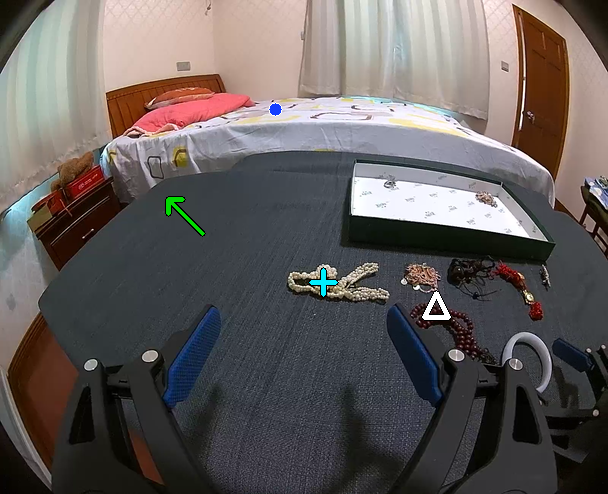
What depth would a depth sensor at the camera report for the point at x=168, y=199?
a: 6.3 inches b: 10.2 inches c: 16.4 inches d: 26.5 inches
c
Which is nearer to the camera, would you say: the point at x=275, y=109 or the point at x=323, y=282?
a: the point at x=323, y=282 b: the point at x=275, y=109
a
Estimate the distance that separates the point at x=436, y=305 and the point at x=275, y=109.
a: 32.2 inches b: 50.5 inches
b
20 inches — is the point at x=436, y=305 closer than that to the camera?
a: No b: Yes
b
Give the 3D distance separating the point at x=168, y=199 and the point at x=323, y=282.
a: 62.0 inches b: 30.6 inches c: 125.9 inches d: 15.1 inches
d
